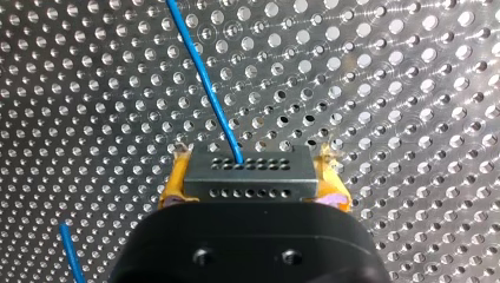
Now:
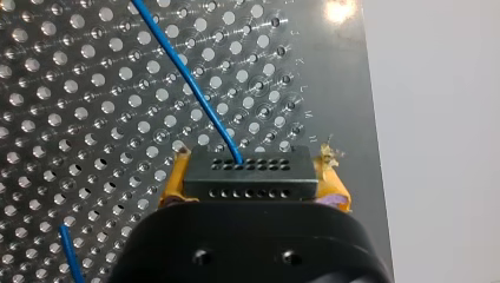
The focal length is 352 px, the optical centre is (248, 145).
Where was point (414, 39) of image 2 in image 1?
out of view
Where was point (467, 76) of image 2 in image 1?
out of view
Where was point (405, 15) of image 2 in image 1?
out of view
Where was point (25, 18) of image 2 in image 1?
out of view
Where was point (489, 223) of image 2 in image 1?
out of view
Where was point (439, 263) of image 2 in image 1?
out of view
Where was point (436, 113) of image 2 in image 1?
out of view
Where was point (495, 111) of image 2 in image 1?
out of view
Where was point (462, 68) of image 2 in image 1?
out of view
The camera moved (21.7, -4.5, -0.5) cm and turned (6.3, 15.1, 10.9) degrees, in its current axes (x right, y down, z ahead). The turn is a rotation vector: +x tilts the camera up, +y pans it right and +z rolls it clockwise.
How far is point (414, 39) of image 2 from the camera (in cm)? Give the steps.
In image 1: out of view, so can't triangulate
Depth by eye ≈ 26.2 cm
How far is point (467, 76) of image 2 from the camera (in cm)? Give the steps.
In image 1: out of view, so can't triangulate
Depth by eye ≈ 27.4 cm
